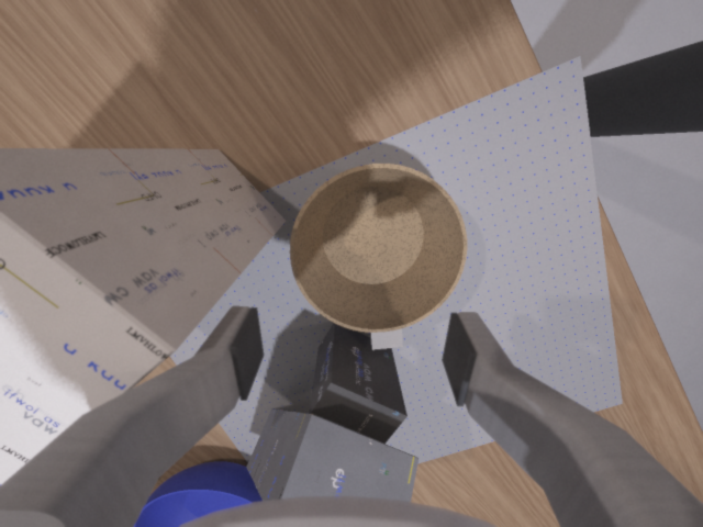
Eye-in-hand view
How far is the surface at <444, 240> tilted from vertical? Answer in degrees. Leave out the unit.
20

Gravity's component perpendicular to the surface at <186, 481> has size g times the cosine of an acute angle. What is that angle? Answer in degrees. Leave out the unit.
82

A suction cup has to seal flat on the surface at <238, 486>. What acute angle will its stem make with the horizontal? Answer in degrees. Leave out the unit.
6

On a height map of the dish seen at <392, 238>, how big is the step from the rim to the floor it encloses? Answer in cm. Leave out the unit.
4.3

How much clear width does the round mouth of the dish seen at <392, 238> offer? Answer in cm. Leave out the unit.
10.6

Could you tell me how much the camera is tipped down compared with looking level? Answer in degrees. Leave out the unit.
70

